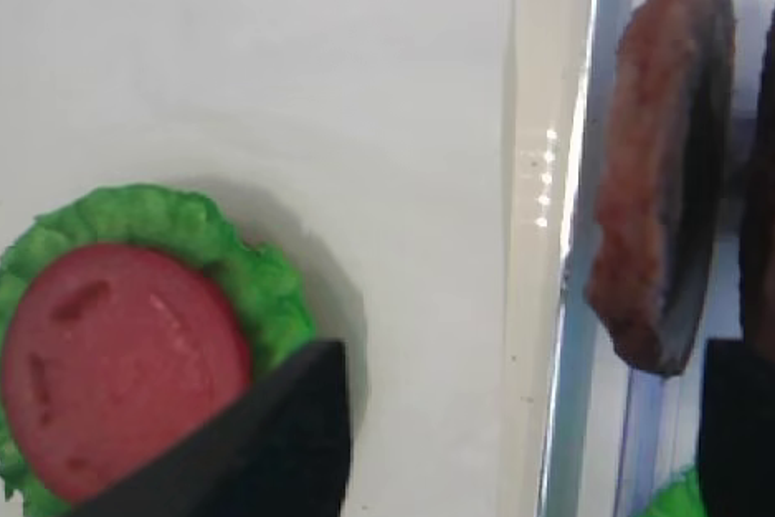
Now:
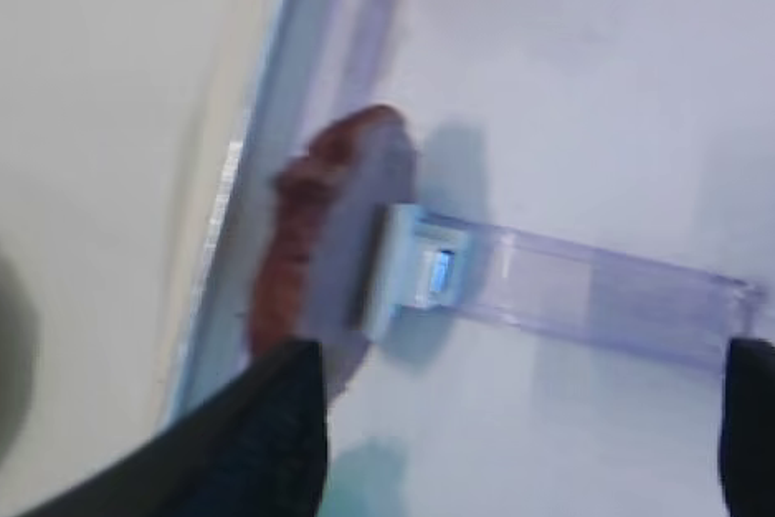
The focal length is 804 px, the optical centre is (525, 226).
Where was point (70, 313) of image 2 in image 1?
[393, 290]
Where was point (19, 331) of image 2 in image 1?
[338, 316]
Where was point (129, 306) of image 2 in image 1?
[460, 276]
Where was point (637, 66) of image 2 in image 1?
out of view
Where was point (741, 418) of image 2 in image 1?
on the gripper
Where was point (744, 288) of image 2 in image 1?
out of view
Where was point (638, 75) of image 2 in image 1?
out of view
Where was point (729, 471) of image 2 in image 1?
on the gripper
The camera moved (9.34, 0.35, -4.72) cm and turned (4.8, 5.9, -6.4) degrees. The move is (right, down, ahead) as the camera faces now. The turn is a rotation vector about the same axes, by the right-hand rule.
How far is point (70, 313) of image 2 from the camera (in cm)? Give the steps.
Match in image 1: (393, 290)
Lens distortion: small
Without the rotation = (393, 290) rotated by (-4.8, -5.9, 6.4) degrees = (294, 340)
Disparity in x = 294 - 70 = 224 px
Pixels from centre = 294 - 525 = -231 px
Depth = (focal length * move right - pixels from centre * move ahead) / disparity = (804 * 9.34 - (-231) * (-4.72)) / 224 = (7509.36 - 1090.32) / 224 = 6419.04 / 224 = 28.7 cm
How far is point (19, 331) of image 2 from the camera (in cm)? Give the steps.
Match in image 1: (338, 316)
Lens distortion: small
Without the rotation = (338, 316) rotated by (-4.8, -5.9, 6.4) degrees = (232, 362)
Disparity in x = 232 - 19 = 213 px
Pixels from centre = 232 - 525 = -293 px
Depth = (focal length * move right - pixels from centre * move ahead) / disparity = (804 * 9.34 - (-293) * (-4.72)) / 213 = (7509.36 - 1382.96) / 213 = 6126.4 / 213 = 28.8 cm
